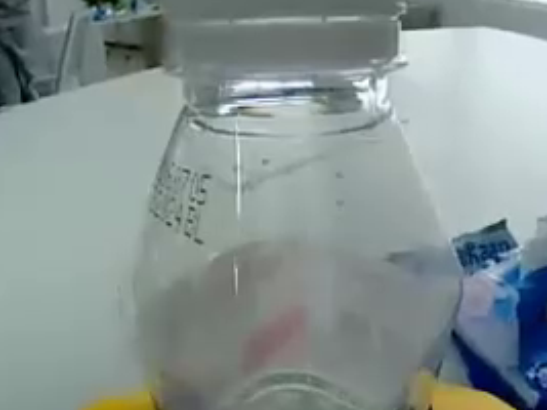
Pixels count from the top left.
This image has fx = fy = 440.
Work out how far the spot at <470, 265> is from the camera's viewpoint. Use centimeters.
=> about 25.4 centimetres
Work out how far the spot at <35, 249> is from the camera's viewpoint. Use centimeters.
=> about 32.4 centimetres
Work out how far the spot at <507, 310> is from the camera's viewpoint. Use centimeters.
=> about 17.3 centimetres
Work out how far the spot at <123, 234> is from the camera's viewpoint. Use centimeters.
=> about 33.9 centimetres
